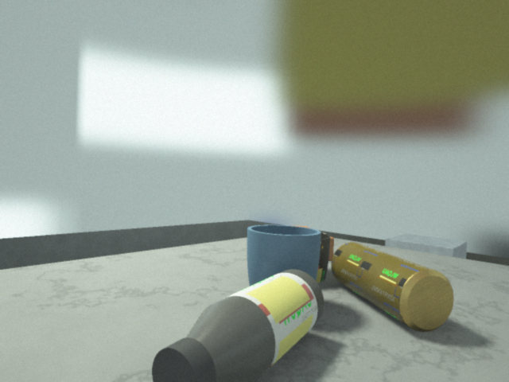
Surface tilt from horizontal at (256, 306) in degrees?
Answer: approx. 28°
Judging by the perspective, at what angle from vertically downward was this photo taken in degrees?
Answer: approx. 89°
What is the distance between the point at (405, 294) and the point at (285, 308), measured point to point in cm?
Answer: approx. 12 cm
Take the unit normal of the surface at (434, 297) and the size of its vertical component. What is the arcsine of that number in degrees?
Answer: approx. 0°
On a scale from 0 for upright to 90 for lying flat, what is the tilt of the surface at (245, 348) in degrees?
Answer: approx. 21°
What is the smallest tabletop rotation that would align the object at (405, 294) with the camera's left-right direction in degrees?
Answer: approx. 78°
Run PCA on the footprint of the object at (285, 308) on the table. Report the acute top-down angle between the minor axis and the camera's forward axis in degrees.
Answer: approx. 58°
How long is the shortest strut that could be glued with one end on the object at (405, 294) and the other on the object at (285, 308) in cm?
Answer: approx. 6 cm
